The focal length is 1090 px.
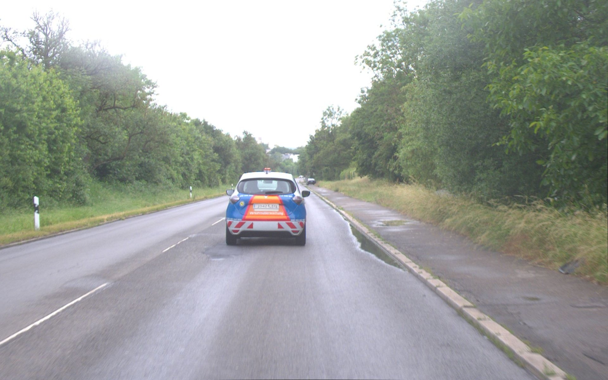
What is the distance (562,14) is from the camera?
18979mm

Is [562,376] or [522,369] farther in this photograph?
[522,369]

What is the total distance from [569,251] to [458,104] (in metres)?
9.67

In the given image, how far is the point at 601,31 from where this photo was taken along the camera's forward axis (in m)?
18.7

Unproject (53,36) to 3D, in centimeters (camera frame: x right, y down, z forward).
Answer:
(-1369, -819, 5986)

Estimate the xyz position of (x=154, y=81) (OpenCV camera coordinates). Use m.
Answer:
(-9.27, -6.52, 68.04)

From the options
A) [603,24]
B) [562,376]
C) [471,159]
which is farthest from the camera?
[471,159]

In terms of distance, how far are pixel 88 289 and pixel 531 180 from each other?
14.0m

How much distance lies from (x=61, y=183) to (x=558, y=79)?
3450cm

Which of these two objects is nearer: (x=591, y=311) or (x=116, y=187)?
(x=591, y=311)

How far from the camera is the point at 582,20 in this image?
21243 mm

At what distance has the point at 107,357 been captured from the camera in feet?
28.8

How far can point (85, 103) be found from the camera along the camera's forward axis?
50.9 m

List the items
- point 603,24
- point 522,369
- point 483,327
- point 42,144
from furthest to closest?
1. point 42,144
2. point 603,24
3. point 483,327
4. point 522,369

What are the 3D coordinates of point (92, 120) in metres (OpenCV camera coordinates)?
(-9.78, -3.04, 50.76)

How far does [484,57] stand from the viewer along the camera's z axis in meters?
26.1

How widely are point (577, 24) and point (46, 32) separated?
44370 mm

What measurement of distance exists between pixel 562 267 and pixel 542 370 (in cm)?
779

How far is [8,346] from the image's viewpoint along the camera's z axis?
9.18 metres

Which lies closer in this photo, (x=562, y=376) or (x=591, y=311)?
(x=562, y=376)

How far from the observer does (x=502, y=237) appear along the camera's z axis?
20.6 meters

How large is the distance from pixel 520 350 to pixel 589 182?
12461 millimetres

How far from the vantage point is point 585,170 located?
724 inches
